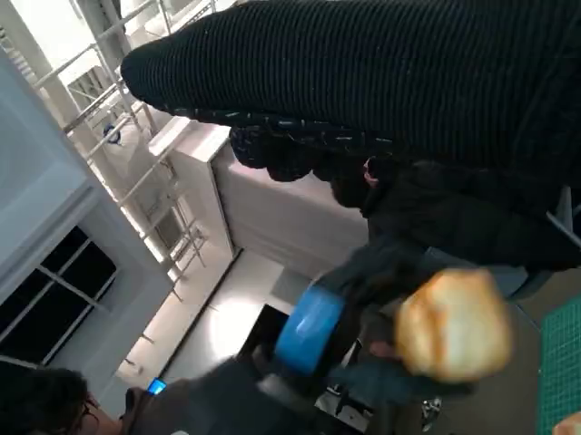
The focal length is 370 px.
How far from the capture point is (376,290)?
247 millimetres

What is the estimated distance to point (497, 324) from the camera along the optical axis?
18.9 cm

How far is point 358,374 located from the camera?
0.22 m

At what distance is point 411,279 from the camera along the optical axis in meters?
0.25

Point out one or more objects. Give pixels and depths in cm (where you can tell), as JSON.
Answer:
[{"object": "bread", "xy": [454, 326], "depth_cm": 19.3}, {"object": "glove", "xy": [363, 81]}]

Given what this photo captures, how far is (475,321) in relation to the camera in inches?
7.53

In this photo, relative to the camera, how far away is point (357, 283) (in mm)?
241

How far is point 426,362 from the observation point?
19.9cm
